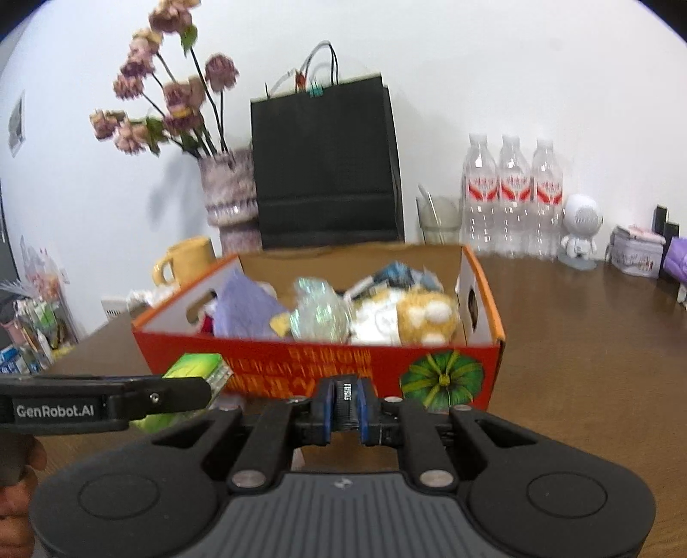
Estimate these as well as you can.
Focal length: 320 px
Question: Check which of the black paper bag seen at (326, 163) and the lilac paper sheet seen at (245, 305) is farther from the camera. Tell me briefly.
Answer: The black paper bag is deeper.

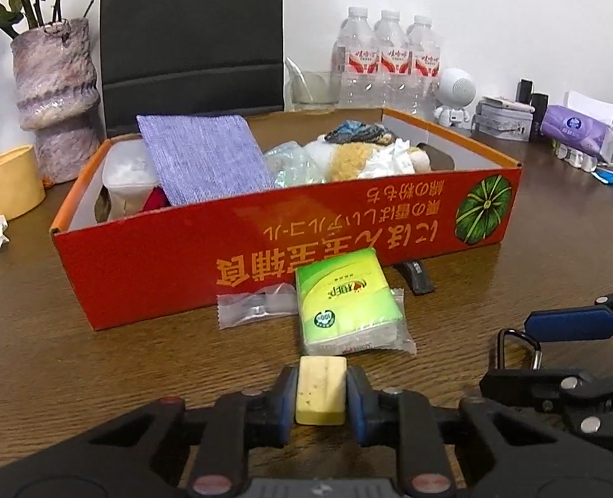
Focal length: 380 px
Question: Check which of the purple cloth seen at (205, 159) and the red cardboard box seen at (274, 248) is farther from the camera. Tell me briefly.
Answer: The purple cloth is deeper.

